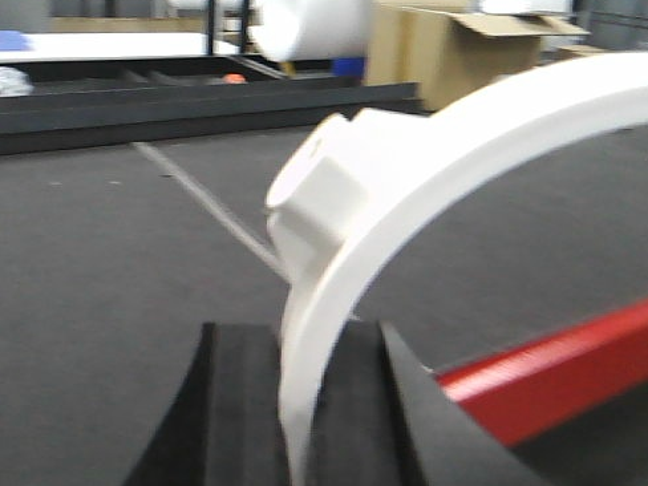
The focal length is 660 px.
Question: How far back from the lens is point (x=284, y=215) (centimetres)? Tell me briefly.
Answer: From the viewpoint of this photo, point (x=284, y=215) is 10.7 centimeters away.

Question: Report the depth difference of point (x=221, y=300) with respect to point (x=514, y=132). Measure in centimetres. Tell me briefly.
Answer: The extra depth of point (x=221, y=300) over point (x=514, y=132) is 71.7 centimeters.

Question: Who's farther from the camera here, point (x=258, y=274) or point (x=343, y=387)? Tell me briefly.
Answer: Of point (x=258, y=274) and point (x=343, y=387), the one farther from the camera is point (x=258, y=274).

